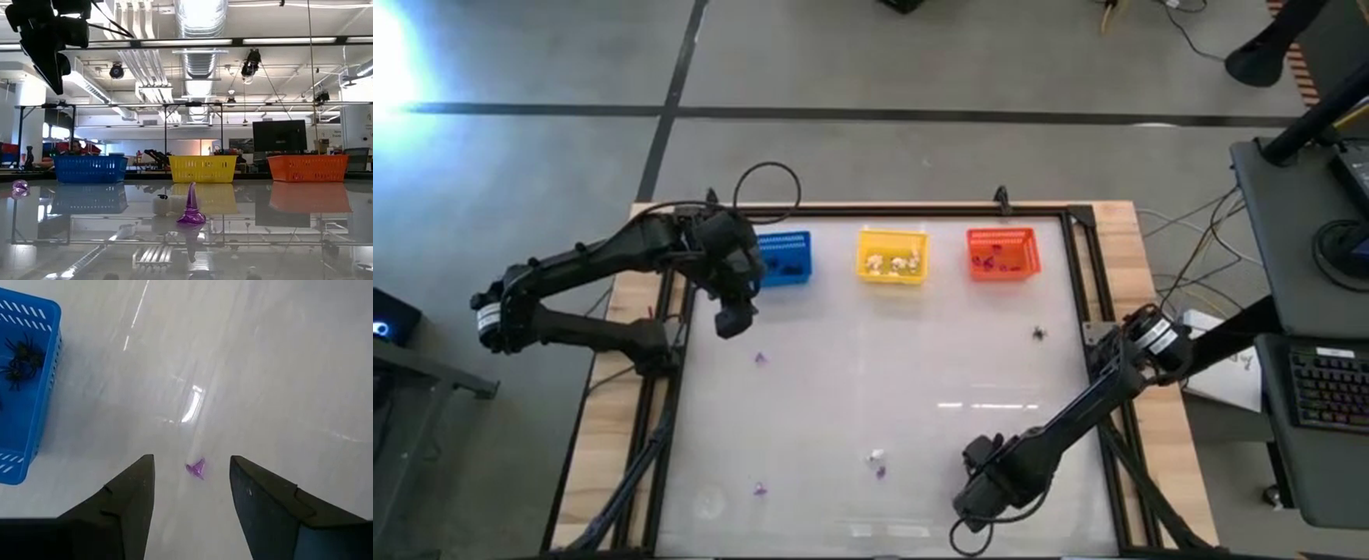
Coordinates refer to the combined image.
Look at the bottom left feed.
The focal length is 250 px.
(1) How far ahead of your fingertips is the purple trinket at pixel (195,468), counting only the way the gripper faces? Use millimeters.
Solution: about 149mm
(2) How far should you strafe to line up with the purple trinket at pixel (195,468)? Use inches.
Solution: right 0.7in
